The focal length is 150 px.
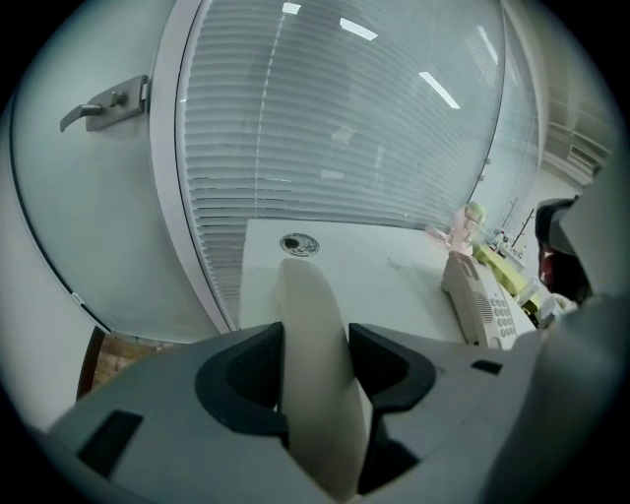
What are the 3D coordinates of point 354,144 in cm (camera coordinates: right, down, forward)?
(9.1, -25.1, 29.7)

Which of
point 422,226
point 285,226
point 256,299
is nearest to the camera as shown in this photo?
point 256,299

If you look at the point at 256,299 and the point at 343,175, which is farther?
the point at 343,175

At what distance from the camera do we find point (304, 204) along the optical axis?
35.9 centimetres

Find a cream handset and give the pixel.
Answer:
[306,296]

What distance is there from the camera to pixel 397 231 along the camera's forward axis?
42.9 centimetres

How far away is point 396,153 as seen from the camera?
0.331 m

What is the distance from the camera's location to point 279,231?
0.283m

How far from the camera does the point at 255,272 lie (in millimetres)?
191

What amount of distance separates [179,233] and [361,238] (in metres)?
0.440

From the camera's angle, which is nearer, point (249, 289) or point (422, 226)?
point (249, 289)

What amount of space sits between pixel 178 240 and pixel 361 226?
18.81 inches

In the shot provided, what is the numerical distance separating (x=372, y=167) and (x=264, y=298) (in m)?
0.390

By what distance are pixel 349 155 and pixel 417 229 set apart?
39.9 centimetres

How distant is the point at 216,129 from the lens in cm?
20.4

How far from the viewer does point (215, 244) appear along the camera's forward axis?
35.1cm

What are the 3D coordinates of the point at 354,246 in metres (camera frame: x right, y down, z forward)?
(0.080, -0.010, 0.298)

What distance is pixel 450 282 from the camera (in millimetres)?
214
